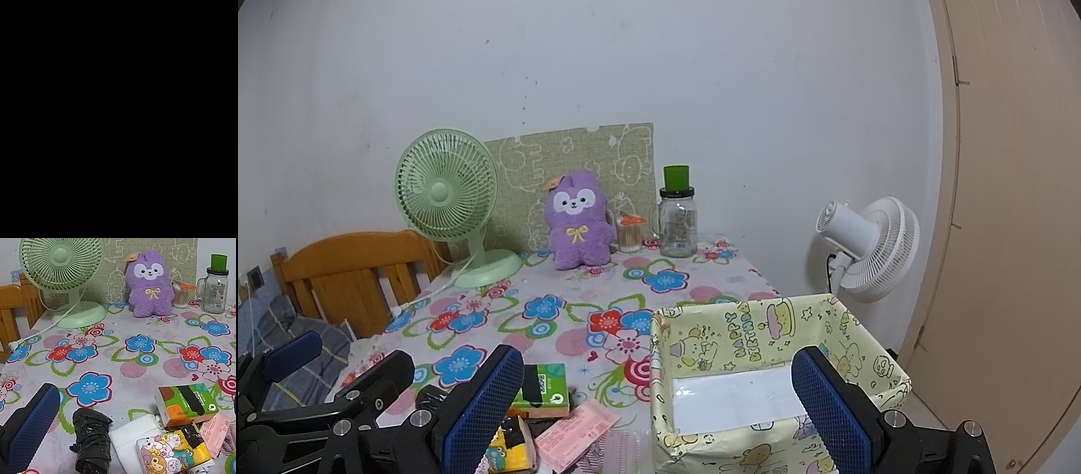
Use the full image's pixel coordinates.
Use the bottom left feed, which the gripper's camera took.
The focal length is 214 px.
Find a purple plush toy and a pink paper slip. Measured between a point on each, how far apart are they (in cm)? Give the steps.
Purple plush toy: at (149, 286), depth ≈ 62.1 cm
Pink paper slip: at (213, 432), depth ≈ 25.3 cm
Gap across the image ≈ 27.2 cm
Depth gap = 62.1 − 25.3 = 36.8 cm
Distance = √(gap across the image² + depth gap²) = √(27.2² + 36.8²) = 45.8 cm
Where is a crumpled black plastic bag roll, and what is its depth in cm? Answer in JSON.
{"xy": [91, 443], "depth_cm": 22.7}
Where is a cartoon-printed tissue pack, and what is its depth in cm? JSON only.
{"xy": [171, 453], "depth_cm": 20.1}
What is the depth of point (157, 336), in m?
0.530
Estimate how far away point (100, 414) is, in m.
0.272
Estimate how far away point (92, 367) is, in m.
0.417
